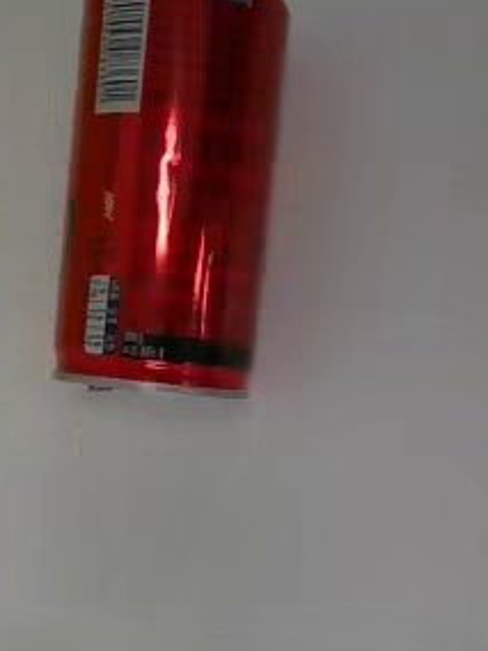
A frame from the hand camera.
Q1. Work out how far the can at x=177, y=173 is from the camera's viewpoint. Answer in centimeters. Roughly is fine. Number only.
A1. 22

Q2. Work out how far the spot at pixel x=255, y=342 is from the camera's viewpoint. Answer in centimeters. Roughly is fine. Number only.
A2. 26

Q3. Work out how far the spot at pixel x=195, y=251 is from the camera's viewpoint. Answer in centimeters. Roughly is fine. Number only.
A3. 22

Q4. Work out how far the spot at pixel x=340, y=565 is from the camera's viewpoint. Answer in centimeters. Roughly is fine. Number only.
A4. 24

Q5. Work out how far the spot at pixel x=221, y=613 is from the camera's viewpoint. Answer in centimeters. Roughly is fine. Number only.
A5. 26

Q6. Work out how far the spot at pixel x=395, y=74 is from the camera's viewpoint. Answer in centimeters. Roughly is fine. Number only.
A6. 25

